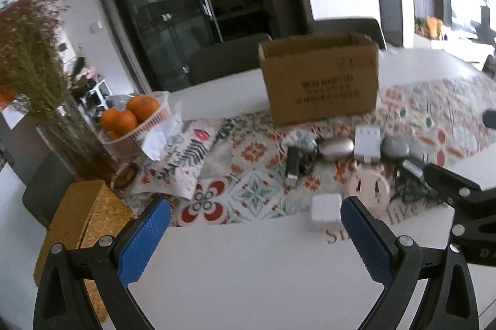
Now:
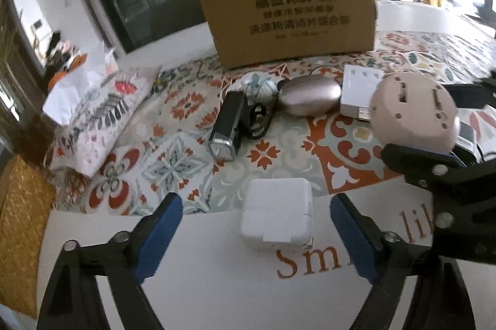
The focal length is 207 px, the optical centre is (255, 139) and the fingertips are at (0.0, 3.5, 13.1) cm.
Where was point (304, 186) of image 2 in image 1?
[338, 197]
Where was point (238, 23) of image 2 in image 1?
[289, 96]
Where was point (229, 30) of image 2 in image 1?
[282, 100]
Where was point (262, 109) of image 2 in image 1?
[309, 157]
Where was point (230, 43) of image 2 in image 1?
[281, 109]
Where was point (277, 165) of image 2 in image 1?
[320, 188]
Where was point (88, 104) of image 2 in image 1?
[175, 146]
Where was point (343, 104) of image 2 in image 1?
[355, 153]
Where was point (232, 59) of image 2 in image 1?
[282, 119]
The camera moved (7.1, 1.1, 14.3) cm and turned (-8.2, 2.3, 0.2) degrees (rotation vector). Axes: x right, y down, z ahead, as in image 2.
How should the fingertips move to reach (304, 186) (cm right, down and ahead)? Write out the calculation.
Match in image 1: (338, 197)
Lens distortion: too large to triangulate
Depth ≈ 12.3 cm
Right of the camera = (x − centre x) × depth ÷ focal length = (304 − 255) × 12.3 ÷ 207 = 2.9 cm
Down from the camera = (y − centre y) × depth ÷ focal length = (186 − 139) × 12.3 ÷ 207 = 2.8 cm
Offset = (right, down, depth) − fingertips = (2.9, 2.8, 12.3) − (0.0, 3.5, 13.1) = (2.9, -0.7, -0.8) cm
Is that point where the fingertips would close? maybe
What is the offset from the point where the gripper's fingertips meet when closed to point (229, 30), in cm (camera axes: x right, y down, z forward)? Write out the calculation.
Match in image 1: (282, 100)
Lens distortion: too large to triangulate
Depth ≈ 23.9 cm
Right of the camera ≈ -3.4 cm
Down from the camera ≈ -14.1 cm
Offset = (right, down, depth) − fingertips = (-3.4, -14.1, 23.9) − (0.0, 3.5, 13.1) = (-3.4, -17.6, 10.8) cm
Is that point where the fingertips would close? no
